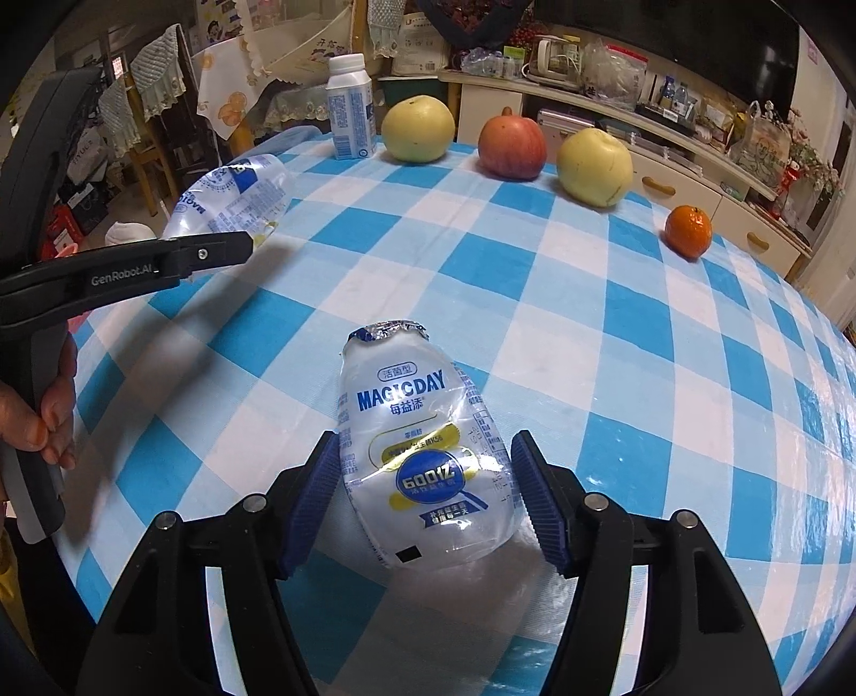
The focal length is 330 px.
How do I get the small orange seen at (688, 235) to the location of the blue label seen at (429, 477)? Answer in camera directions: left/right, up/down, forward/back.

Left 239 mm / down 148 mm / back 123 mm.

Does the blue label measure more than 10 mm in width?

Yes.

